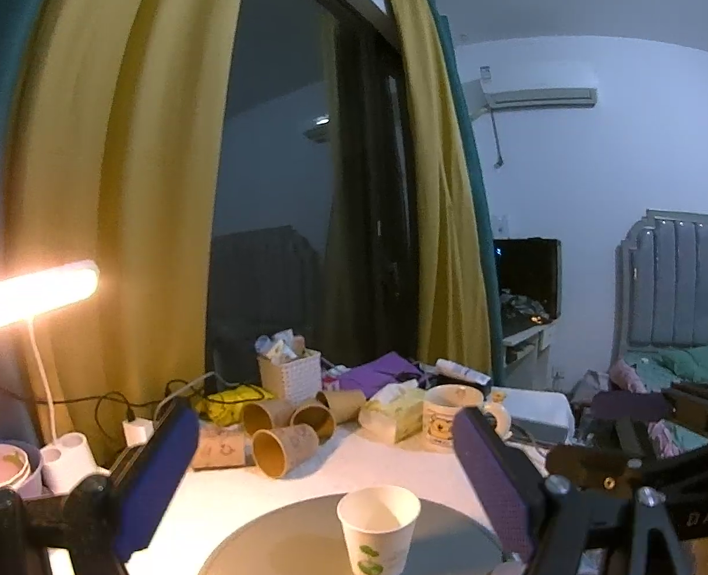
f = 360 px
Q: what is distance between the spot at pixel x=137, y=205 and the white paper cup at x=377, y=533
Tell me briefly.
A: Around 0.512 m, point to point.
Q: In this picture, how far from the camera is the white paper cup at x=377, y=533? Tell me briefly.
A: It's about 0.233 m away.
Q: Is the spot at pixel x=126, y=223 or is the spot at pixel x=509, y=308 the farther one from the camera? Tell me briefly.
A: The spot at pixel x=509, y=308 sits farther back.
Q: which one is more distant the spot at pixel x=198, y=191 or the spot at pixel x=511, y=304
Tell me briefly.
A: the spot at pixel x=511, y=304
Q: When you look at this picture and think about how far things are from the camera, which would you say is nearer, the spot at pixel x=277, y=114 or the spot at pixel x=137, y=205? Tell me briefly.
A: Going with the spot at pixel x=137, y=205.
